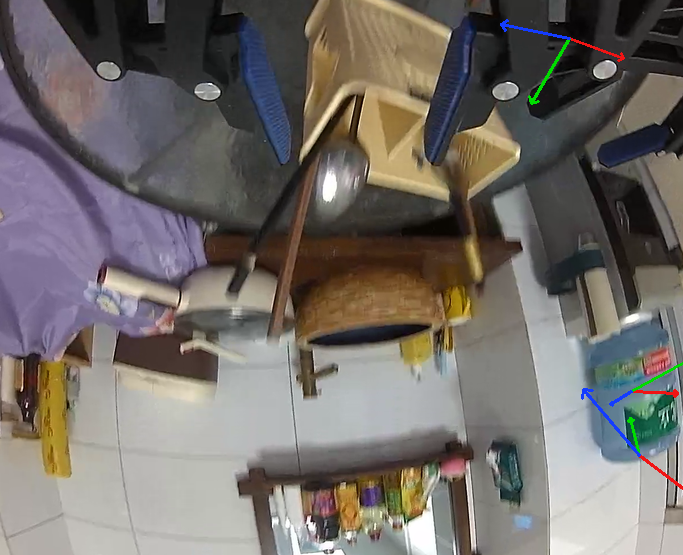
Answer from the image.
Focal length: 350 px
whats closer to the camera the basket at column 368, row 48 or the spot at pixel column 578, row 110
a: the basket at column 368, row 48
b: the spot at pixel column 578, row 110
a: the basket at column 368, row 48
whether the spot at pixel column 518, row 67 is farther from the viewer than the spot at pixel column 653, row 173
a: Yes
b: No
b: No
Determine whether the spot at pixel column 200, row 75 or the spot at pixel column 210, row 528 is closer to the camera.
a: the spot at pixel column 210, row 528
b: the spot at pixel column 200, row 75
b: the spot at pixel column 200, row 75
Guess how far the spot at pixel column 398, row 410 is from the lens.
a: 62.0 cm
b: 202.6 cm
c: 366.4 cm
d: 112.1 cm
d: 112.1 cm
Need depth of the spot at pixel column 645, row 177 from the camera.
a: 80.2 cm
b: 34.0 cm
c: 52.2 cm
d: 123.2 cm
a: 80.2 cm
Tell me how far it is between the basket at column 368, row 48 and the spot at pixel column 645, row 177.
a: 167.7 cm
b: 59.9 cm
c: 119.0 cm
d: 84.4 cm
c: 119.0 cm
